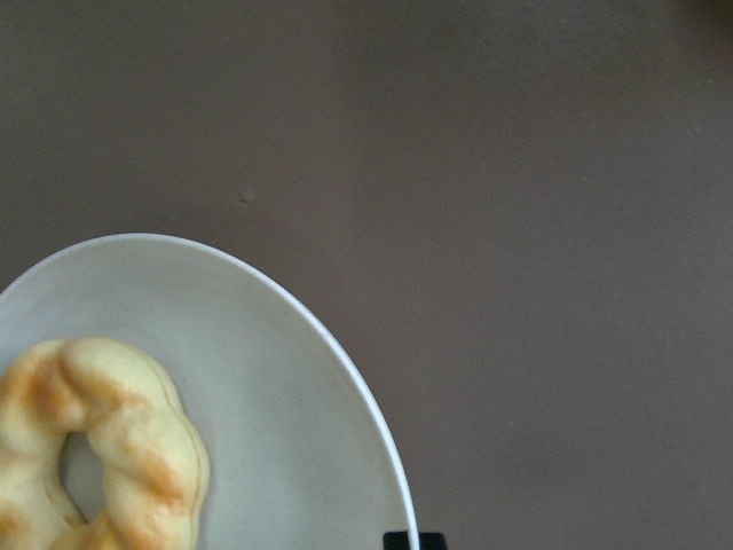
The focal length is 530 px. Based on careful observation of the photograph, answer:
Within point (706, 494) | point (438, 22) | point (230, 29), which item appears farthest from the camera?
point (230, 29)

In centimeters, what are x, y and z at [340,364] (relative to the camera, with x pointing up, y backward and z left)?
(-2.9, -16.7, 0.9)

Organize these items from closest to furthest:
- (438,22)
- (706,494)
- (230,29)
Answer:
(706,494), (438,22), (230,29)

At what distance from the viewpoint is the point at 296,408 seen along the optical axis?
0.177m

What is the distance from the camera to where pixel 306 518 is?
0.174 meters

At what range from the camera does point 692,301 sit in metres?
0.171

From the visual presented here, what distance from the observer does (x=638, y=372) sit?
6.84 inches

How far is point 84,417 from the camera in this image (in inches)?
6.90

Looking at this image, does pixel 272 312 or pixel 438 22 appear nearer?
pixel 272 312

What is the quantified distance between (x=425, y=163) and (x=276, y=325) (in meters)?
0.080

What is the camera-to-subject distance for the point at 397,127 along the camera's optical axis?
0.652ft

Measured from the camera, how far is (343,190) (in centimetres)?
20.2

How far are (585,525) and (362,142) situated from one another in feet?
0.507

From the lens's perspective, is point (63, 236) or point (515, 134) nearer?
point (515, 134)

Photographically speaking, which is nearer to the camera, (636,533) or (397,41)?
(636,533)

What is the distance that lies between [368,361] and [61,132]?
17.3 cm

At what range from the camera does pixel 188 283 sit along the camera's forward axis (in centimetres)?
18.1

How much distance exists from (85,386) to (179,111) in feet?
0.384

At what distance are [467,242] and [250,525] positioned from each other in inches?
4.86

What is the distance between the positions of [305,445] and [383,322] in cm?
5.1

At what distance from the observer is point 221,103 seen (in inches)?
8.57

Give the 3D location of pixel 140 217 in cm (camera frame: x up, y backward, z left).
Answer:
(2.4, -22.5, 9.7)

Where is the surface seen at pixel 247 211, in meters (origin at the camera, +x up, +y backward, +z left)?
(0.025, -0.212, 0.048)
